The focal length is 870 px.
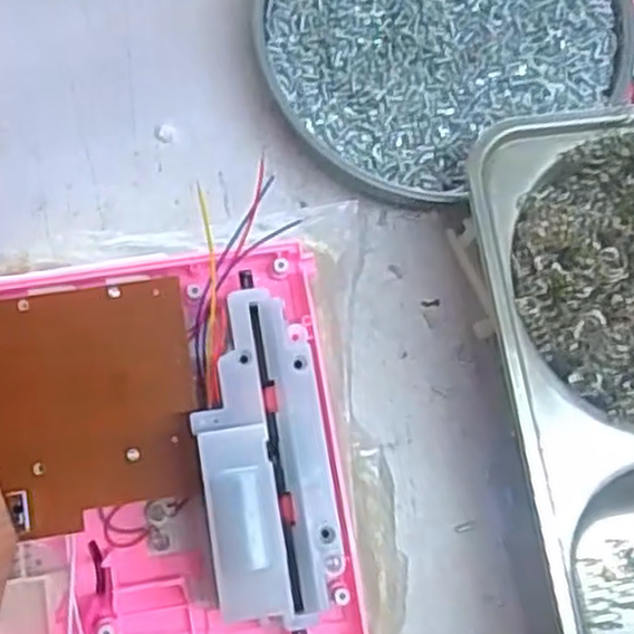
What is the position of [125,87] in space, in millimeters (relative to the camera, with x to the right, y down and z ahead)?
(-73, -88, 326)

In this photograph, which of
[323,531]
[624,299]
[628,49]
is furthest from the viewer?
[628,49]

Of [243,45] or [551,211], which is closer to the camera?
[551,211]

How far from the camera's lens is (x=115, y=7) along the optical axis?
1.090ft

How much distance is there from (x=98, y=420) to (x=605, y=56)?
0.220 m

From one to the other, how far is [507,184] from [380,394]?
0.085 meters

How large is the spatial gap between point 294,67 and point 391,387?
123 mm

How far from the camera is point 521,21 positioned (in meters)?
0.326

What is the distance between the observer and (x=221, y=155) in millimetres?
325

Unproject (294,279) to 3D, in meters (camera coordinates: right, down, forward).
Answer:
(-0.008, -0.012, 0.284)

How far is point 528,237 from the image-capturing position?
0.953ft

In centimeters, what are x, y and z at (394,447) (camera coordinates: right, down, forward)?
(2.7, 4.6, 31.2)

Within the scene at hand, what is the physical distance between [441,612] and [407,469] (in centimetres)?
4.8

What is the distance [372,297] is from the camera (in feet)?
1.058

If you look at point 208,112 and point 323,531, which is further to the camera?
point 208,112

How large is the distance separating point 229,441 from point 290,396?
2.9 centimetres

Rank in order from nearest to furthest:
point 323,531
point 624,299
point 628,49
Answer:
1. point 323,531
2. point 624,299
3. point 628,49

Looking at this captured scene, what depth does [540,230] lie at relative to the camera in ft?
0.952

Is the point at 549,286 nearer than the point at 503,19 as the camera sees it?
Yes

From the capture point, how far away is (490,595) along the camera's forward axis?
12.00 inches

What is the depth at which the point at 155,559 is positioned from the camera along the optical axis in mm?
267

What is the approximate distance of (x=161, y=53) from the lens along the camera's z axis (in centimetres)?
33.1

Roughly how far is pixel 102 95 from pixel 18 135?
35 mm
